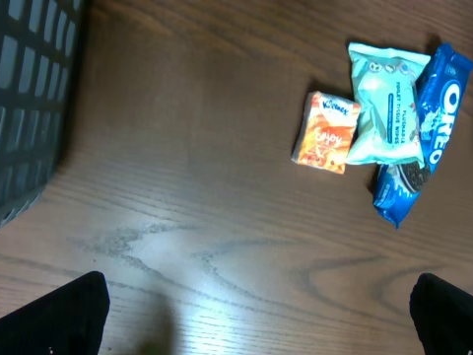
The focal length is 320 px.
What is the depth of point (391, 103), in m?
0.310
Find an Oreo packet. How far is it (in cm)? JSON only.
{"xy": [442, 82], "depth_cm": 32.5}
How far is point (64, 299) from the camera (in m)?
0.078
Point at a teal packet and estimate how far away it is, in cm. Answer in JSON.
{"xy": [387, 68], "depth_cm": 31.1}
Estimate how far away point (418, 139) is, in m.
0.320
